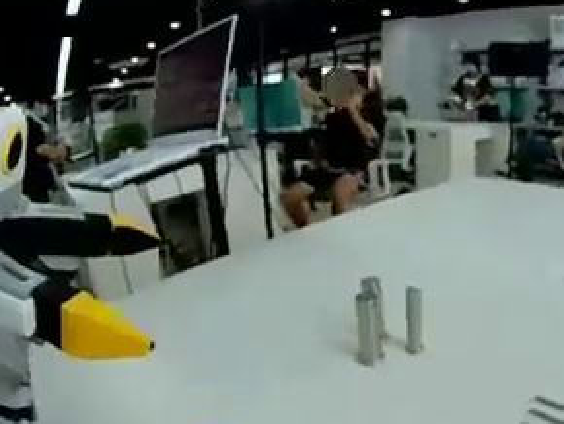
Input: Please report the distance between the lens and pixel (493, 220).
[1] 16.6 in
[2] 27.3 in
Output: 2
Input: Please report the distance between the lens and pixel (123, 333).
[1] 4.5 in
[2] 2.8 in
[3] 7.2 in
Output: 3
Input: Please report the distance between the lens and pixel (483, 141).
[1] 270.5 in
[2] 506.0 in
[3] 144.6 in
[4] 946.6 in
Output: 3
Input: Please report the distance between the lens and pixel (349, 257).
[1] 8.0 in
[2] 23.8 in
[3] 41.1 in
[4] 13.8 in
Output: 2
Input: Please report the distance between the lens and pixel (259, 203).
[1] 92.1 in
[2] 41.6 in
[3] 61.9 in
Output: 1
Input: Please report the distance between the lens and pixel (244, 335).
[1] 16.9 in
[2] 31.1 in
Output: 1
